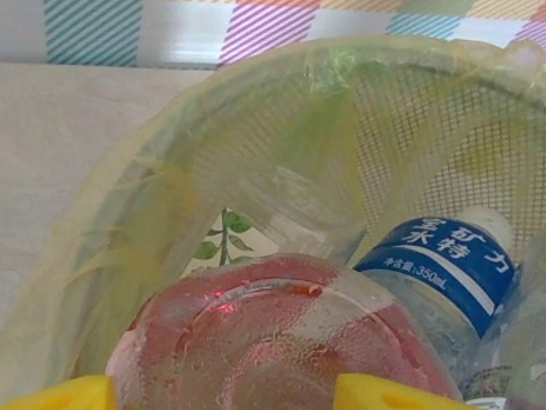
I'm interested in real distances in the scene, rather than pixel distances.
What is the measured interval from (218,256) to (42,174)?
0.302 meters

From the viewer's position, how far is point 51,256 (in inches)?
5.57

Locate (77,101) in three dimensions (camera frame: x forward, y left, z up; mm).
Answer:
(498, 185, 98)

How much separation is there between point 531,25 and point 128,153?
62.7cm

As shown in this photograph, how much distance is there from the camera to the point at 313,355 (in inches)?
4.17

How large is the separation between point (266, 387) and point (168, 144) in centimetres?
8.7

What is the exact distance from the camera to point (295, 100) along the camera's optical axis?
206 millimetres

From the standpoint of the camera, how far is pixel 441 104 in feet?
0.781

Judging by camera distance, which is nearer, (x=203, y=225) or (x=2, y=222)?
(x=203, y=225)

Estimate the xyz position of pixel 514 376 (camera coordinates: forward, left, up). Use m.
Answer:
(0.210, -0.089, -0.063)

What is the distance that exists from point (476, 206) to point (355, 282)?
0.606ft

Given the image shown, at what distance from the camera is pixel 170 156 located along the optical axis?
0.543 ft

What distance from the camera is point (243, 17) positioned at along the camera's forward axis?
0.530 m

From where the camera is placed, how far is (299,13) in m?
0.545

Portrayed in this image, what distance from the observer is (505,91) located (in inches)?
9.13

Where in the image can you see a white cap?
(488, 224)

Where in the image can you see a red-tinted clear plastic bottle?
[270,391]

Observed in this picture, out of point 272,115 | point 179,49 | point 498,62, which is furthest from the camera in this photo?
point 179,49

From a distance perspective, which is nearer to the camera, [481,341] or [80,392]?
[80,392]
